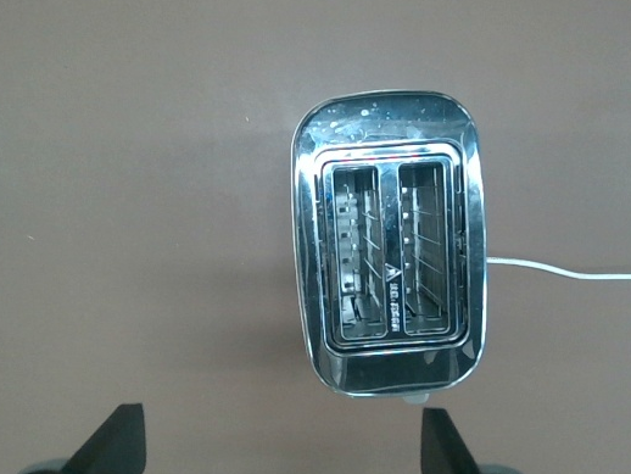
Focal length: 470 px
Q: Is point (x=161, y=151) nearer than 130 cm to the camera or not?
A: Yes
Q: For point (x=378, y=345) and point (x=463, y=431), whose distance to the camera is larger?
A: Point (x=463, y=431)
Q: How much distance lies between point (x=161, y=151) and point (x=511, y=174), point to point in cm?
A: 41.3 cm
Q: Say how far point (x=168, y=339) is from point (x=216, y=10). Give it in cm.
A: 39.0 cm
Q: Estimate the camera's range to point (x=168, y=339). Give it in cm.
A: 57.2 cm
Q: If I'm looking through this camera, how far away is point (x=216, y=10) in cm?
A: 54.1 cm
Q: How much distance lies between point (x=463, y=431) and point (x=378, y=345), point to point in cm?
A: 28.5 cm
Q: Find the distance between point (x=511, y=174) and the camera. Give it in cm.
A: 55.8 cm
